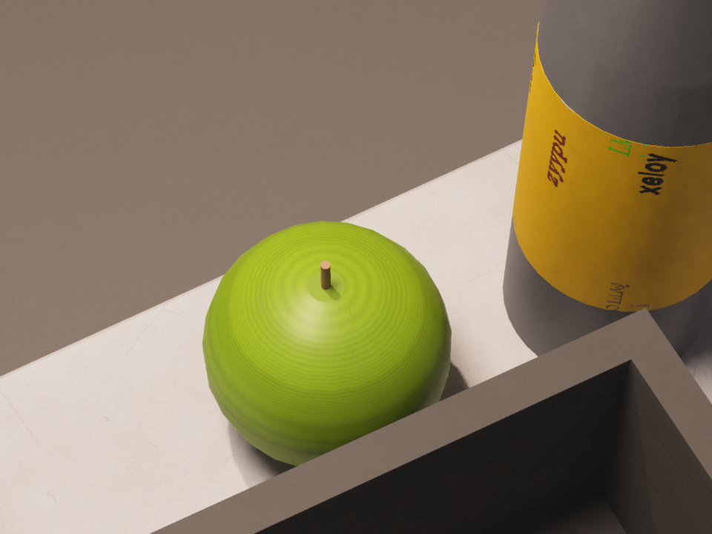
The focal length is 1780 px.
The spot at [359, 268] and the spot at [199, 28] differ in depth, and the closer of them is the spot at [359, 268].
The depth at the spot at [650, 311] is forty-eight centimetres.
The distance of the spot at [650, 311] from the spot at [248, 501] is about thirteen centimetres.
The depth of the spot at [390, 295] is forty-six centimetres.
The vector from the spot at [118, 237] to the spot at [199, 28] has a length of twenty-three centimetres.
Between the spot at [248, 501] and the spot at [118, 237], the lens is nearest to the spot at [248, 501].
The spot at [588, 483] appears at a camera distance of forty-eight centimetres.
